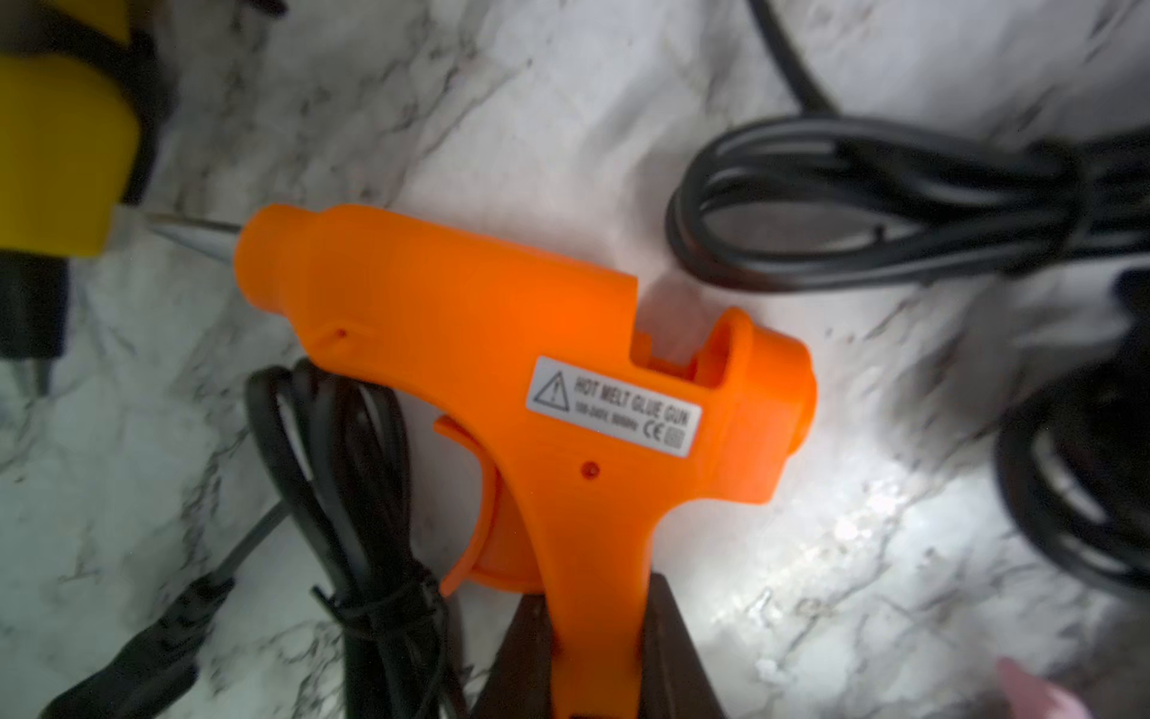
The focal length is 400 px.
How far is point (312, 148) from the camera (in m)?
0.082
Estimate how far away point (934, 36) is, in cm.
6.6
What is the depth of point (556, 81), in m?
0.075
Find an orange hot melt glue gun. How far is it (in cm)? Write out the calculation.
Location: (601, 432)
Edges: (235, 256), (660, 518)
Size in the image = sqrt((660 - 235)**2 + (518 - 256)**2) = 499 px
Real size ~ 9.1 cm
Depth = focal length * real size / size in the image = 400 * 9.1 / 499 = 7.3 cm
